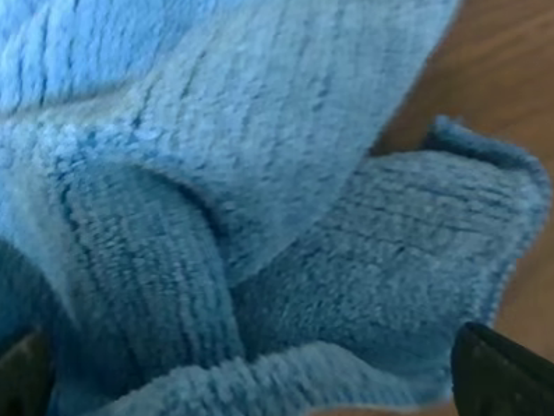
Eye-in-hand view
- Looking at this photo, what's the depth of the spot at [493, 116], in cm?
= 15
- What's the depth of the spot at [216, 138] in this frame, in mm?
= 110
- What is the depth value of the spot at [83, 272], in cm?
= 11
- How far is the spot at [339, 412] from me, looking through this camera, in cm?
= 13
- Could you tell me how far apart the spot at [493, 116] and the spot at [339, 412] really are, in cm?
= 10
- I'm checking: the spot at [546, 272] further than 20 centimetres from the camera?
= no
